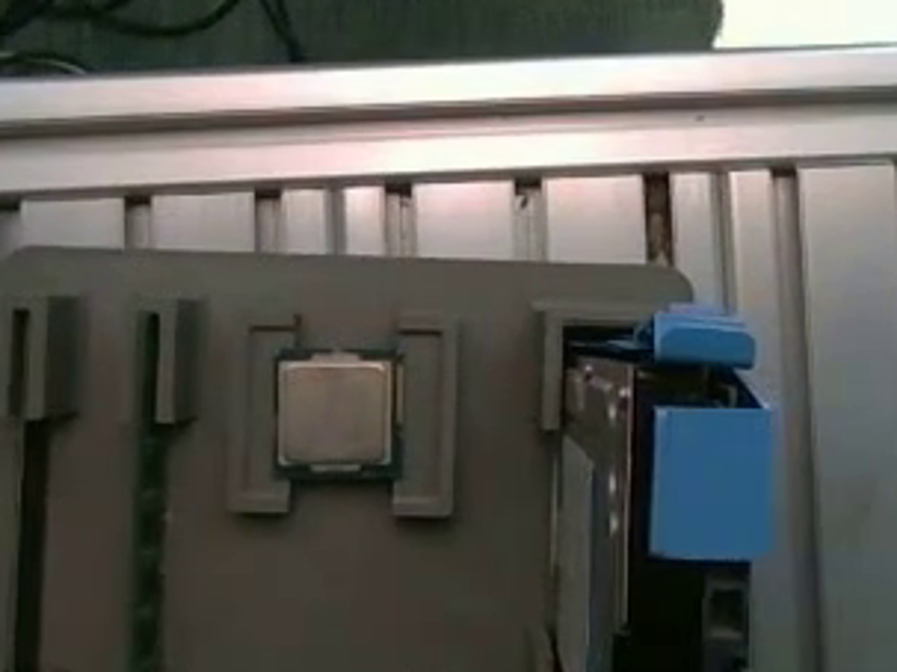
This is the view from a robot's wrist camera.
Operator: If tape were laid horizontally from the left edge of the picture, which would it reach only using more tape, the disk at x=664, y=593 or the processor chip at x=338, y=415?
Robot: The disk
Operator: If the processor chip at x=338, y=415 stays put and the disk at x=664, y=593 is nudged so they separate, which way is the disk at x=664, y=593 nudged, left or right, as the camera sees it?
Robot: Right
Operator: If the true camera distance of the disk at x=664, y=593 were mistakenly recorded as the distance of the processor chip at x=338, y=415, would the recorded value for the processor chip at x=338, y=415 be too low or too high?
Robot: Too low
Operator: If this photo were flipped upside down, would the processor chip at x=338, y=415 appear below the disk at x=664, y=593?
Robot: Yes
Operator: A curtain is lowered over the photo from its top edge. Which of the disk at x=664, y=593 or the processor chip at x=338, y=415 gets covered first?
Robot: The processor chip
